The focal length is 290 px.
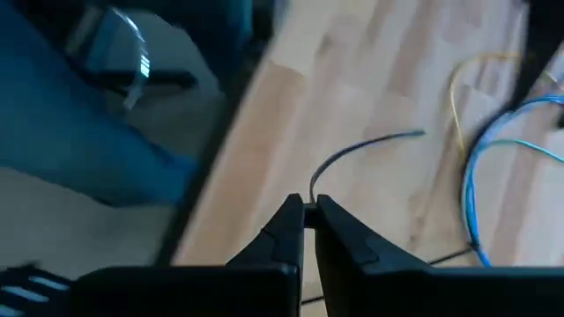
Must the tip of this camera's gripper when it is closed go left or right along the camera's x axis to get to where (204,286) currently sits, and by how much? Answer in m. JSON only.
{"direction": "left", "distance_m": 0.020}

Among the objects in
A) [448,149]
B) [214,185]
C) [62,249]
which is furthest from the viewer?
[62,249]

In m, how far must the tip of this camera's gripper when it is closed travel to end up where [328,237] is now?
0.030

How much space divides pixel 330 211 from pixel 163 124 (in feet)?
2.952

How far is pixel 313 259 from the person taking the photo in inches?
11.53

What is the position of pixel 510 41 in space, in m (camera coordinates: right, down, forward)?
(0.285, -0.147, 0.354)

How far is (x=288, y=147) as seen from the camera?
307 millimetres

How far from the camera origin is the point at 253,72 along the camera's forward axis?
31.8cm

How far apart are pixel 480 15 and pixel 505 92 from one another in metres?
0.102

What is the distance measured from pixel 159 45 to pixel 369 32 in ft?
2.651

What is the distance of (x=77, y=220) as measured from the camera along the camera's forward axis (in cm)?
85.8

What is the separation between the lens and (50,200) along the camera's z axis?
86.0 cm

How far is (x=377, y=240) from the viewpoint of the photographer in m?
0.068

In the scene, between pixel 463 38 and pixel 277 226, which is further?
pixel 463 38

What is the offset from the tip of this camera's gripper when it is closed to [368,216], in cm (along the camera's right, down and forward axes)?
(8.1, 4.2, 19.7)

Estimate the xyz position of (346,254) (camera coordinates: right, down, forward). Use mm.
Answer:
(15, 22, 65)

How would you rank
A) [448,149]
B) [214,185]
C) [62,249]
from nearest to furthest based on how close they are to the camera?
[214,185], [448,149], [62,249]

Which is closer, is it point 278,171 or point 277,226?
point 277,226

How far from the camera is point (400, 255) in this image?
62 mm

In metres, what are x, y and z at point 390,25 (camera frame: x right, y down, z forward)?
(0.129, -0.161, 0.341)

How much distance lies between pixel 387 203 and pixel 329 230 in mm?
256

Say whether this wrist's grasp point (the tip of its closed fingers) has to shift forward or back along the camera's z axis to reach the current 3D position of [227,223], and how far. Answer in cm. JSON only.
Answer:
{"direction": "forward", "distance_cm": 17.9}

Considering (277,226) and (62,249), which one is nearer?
(277,226)

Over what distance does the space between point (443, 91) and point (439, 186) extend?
11.3 cm

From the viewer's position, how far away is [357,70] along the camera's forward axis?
32.9 cm

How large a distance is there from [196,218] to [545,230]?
15.38 inches

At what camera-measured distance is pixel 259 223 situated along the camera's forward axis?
29.2 cm
